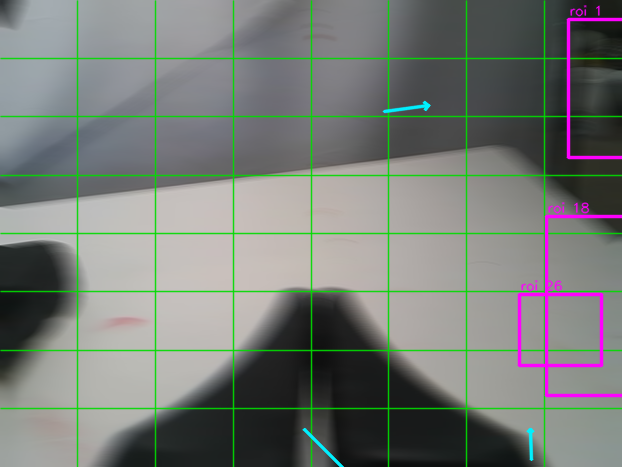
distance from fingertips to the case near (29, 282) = 0.389 m
